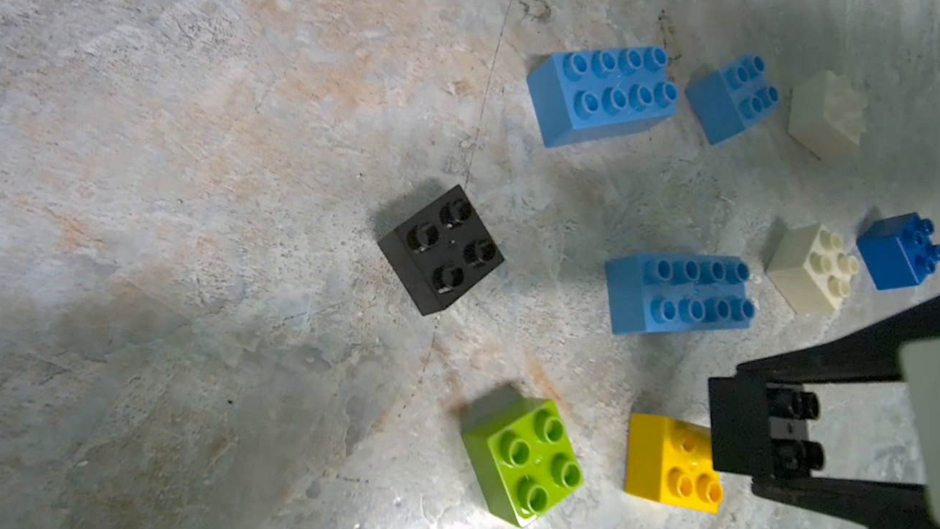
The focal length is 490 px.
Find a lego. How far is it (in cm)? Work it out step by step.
Location: (599, 94)
Edges: (533, 104), (668, 80)
Apparent span = sqrt((668 - 533)**2 + (104 - 80)**2) = 137 px
Real span ~ 6.4 cm
Depth = focal length * real span / apparent span = 490 * 6.4 / 137 = 22.9 cm
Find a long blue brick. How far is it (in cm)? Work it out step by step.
Location: (667, 290)
Edges: (679, 255), (683, 330)
Apparent span = sqrt((683 - 679)**2 + (330 - 255)**2) = 75 px
Real span ~ 3.1 cm
Depth = focal length * real span / apparent span = 490 * 3.1 / 75 = 20.3 cm
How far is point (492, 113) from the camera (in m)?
0.21
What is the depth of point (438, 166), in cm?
19.8
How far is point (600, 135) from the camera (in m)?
0.23
